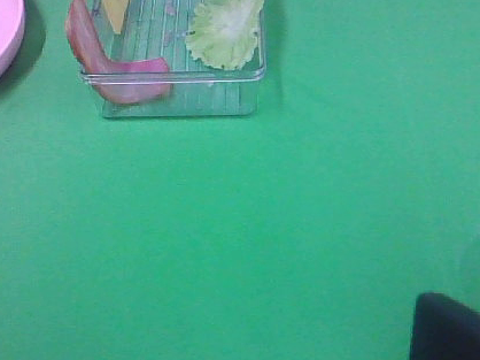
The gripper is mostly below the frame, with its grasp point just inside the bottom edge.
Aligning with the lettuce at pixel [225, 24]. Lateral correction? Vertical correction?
Right 4.2 centimetres, up 3.1 centimetres.
